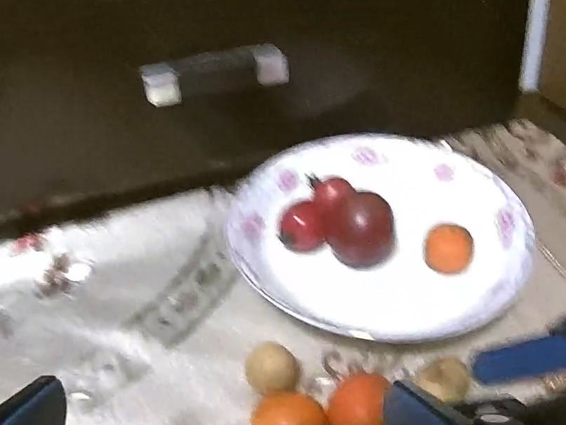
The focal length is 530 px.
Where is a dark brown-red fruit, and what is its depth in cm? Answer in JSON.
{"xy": [361, 226], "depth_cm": 28.0}
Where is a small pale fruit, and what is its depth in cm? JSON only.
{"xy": [272, 369], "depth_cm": 24.0}
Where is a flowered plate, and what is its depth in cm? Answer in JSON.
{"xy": [392, 302], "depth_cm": 27.8}
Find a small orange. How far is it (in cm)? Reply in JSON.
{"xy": [287, 423], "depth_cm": 21.3}
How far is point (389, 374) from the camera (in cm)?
25.2
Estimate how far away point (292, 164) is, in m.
0.350
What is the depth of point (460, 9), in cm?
33.4
